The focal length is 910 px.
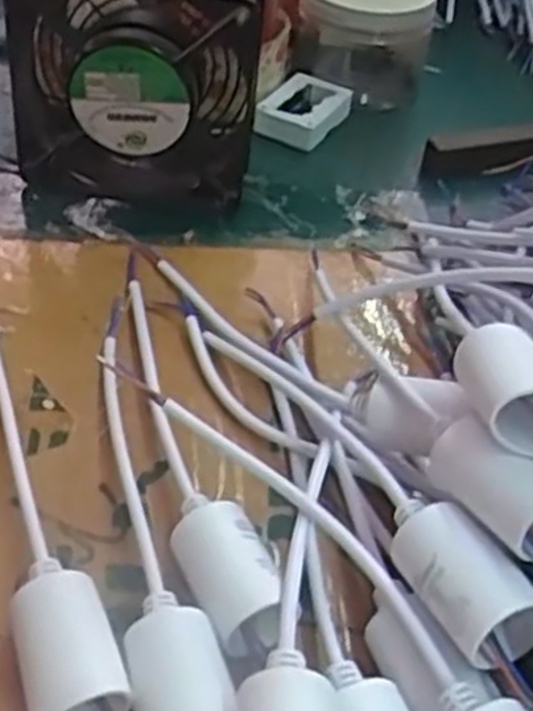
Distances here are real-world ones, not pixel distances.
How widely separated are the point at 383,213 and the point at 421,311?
8.5 cm

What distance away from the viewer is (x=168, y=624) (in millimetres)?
289

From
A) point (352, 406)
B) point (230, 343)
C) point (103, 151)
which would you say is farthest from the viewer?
point (103, 151)

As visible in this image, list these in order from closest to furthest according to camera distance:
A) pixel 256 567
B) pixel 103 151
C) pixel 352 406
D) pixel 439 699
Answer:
pixel 439 699 → pixel 256 567 → pixel 352 406 → pixel 103 151

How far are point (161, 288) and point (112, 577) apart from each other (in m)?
0.150

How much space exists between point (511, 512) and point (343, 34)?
35.0 cm

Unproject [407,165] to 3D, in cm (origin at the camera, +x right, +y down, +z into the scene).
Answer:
(8.0, -10.9, 51.9)

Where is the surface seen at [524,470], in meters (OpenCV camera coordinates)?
(0.075, 0.033, 0.276)

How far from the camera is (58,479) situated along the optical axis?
34.9 centimetres

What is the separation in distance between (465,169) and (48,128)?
0.738 feet

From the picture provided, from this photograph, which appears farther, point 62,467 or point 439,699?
point 62,467

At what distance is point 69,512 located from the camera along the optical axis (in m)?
0.338

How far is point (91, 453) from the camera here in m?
0.358

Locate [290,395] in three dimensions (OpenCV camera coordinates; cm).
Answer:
(0.9, 1.5, 36.2)

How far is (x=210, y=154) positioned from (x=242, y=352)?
0.432 ft

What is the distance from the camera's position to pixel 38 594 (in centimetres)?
29.0

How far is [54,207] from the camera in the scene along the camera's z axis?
0.481 metres

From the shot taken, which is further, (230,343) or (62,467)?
(230,343)

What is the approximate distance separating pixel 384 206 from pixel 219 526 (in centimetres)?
24.2

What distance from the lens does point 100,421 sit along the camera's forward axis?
1.205ft

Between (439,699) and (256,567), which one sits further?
(256,567)

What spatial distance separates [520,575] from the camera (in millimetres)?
271

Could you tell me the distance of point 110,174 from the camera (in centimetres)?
47.6
